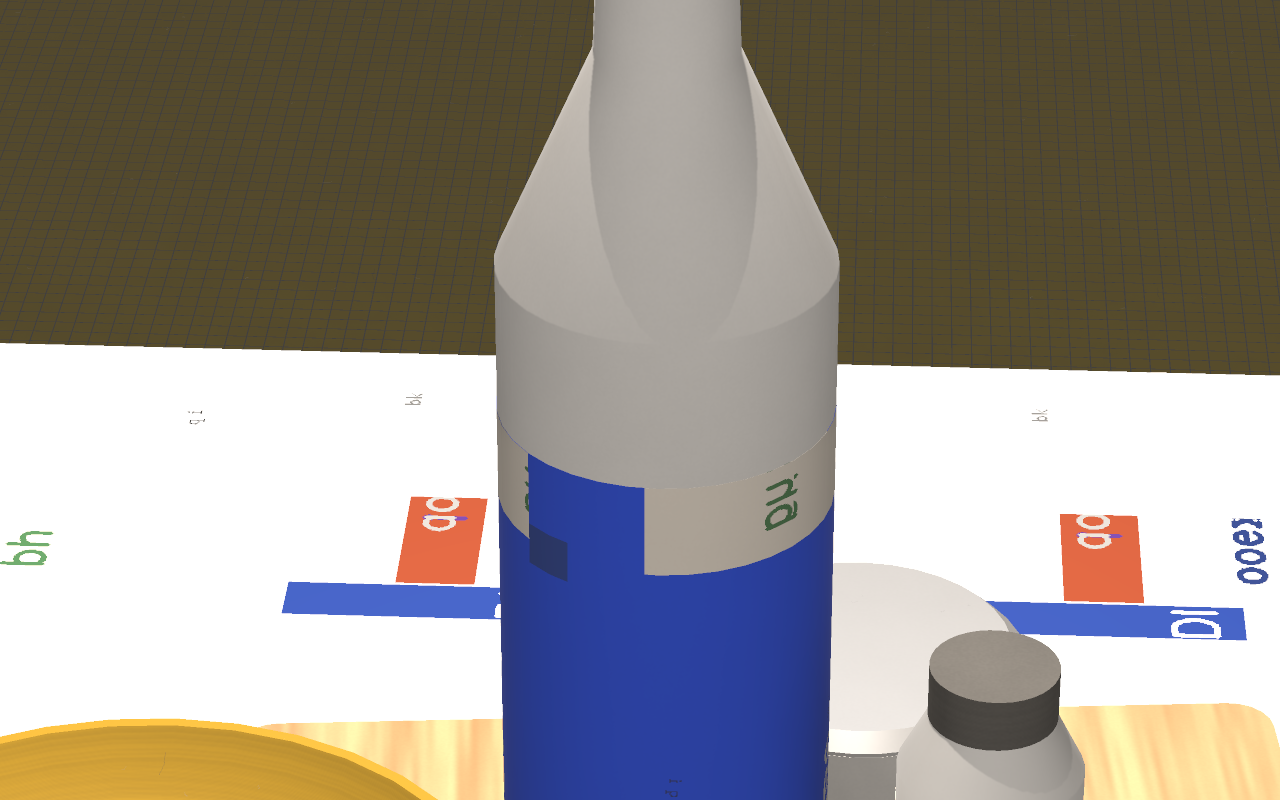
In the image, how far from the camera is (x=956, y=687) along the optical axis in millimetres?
1040

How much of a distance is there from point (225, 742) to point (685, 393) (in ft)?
0.613

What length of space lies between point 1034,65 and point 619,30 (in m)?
2.450

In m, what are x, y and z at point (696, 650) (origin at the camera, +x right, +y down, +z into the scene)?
(0.013, 0.055, 1.019)

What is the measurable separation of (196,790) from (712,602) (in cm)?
16.5

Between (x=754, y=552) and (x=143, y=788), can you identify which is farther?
(x=143, y=788)

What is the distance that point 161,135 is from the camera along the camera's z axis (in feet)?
10.828

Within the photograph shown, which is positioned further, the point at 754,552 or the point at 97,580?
the point at 97,580

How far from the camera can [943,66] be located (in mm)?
3396

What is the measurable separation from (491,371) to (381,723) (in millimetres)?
185

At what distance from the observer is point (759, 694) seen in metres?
1.032

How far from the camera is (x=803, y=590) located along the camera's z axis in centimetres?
102.9

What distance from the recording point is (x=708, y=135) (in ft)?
3.200

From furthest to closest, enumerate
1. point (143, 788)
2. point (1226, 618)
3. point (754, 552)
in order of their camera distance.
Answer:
point (1226, 618) → point (143, 788) → point (754, 552)

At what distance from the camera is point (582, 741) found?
1.036 metres

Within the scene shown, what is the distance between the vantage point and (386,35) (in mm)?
3442

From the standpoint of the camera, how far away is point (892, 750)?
1.120 meters

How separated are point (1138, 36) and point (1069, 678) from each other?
2276mm

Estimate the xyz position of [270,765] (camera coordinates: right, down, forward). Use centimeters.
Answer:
(-8.9, 8.8, 110.9)

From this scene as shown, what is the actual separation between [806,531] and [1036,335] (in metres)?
2.039

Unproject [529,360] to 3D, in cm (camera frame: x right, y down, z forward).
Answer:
(-2.4, -0.9, 99.8)

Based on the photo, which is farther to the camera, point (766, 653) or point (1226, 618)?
point (1226, 618)

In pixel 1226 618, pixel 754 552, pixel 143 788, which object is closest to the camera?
pixel 754 552
